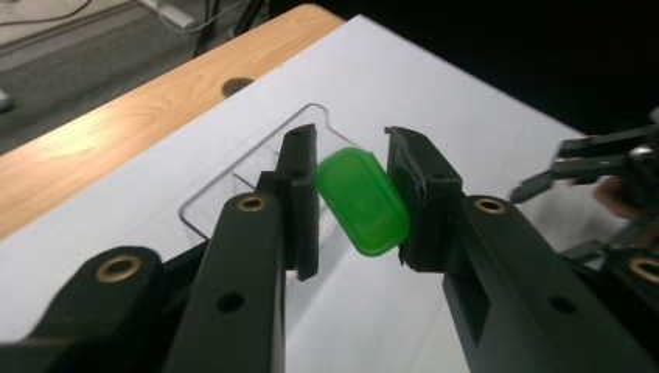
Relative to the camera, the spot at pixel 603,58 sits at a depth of 587 millimeters.
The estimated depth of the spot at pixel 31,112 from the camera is 1067 millimeters.
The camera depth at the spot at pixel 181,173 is 310 millimeters.
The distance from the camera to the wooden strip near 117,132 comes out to 346 millimeters.
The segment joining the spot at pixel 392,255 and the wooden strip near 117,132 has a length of 302 millimeters.
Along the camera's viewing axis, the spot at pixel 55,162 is 312 millimeters out.
